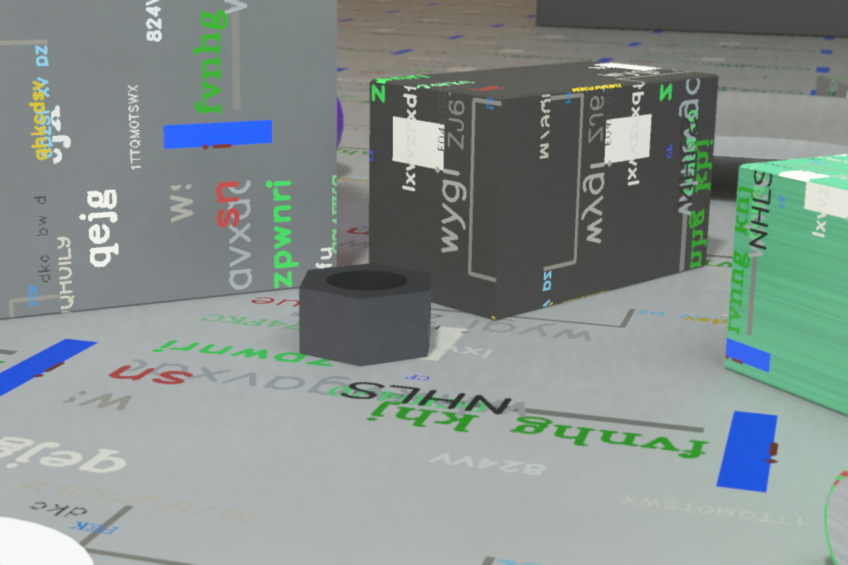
Q: Exceeds 6.6 centimeters in width: the nut? True or false?
A: False
Q: Please determine how far apart the box near (541, 180) and the nut near (365, 313) are.
A: 8.8 centimeters
